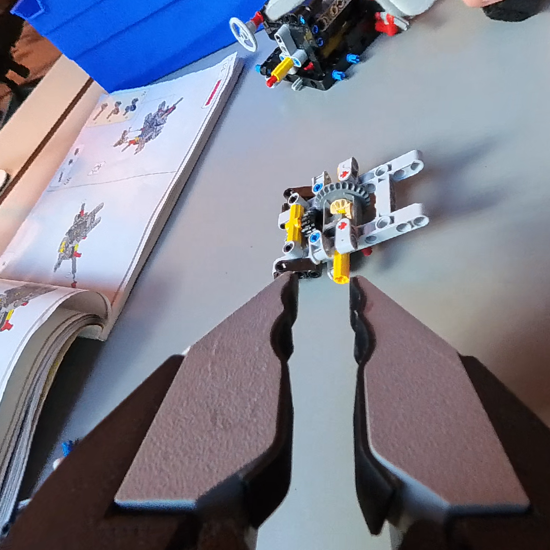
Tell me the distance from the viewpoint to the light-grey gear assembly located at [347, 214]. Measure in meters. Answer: 0.197
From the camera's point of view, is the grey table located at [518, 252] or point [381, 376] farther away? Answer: grey table located at [518, 252]
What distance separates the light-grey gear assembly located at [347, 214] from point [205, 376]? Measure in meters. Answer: 0.130
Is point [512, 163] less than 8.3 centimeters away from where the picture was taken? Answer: No.
